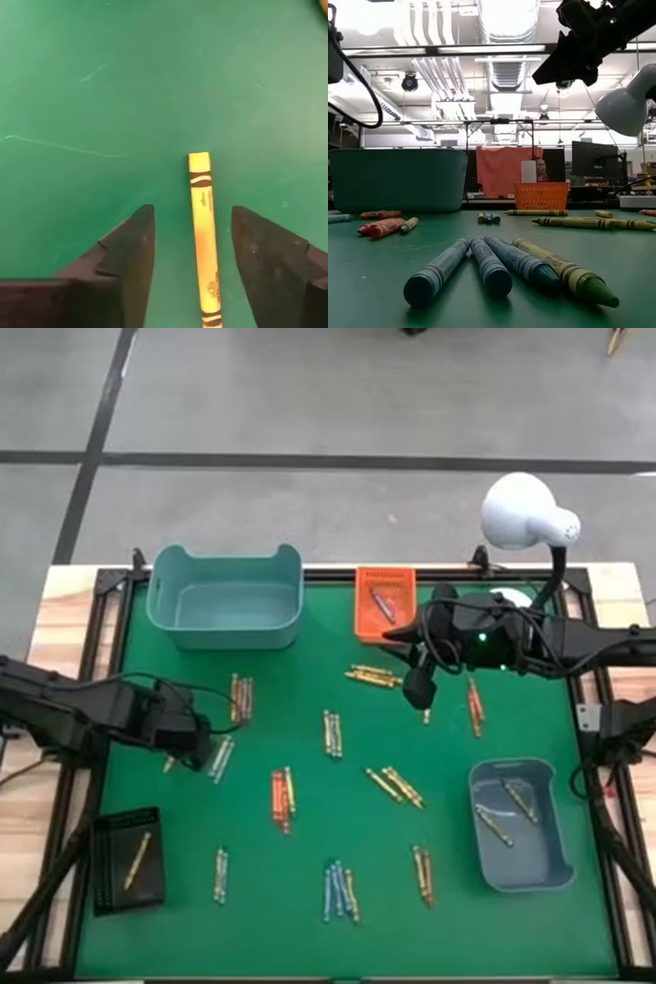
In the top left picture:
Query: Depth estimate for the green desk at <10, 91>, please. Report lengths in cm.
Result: About 13.1 cm.
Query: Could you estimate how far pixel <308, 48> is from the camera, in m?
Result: Maybe 0.122 m.
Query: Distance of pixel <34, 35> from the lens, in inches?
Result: 5.1 in from the camera.
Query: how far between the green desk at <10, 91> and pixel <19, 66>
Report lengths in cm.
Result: They're about 1.2 cm apart.
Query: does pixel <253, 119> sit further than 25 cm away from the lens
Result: No
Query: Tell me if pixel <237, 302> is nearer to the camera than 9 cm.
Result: No
